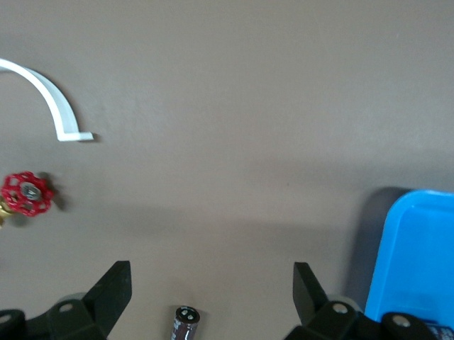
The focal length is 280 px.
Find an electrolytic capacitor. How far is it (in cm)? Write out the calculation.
Location: (185, 325)
Edge pixels: (174, 322), (197, 325)
Size in pixels = sqrt((197 - 174)**2 + (325 - 322)**2) = 23 px
True size ~ 2.6 cm
Depth = focal length * true size / size in pixels = 280 * 2.6 / 23 = 31.7 cm
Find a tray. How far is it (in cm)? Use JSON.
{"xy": [418, 263], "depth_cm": 31.8}
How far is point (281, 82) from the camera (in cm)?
30.0
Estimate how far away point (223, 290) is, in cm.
33.0
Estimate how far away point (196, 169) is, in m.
0.314
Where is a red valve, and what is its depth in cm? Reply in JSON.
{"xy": [26, 193], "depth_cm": 28.5}
